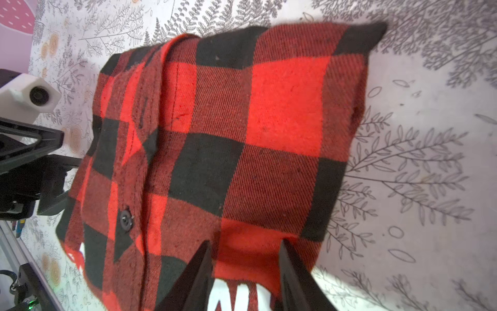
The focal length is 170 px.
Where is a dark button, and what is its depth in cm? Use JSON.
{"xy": [125, 218], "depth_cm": 13.3}
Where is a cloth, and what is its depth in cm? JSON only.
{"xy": [226, 117], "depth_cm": 10.8}
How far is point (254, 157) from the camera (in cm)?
9.9
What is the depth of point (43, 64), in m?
0.320
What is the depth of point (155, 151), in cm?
12.2
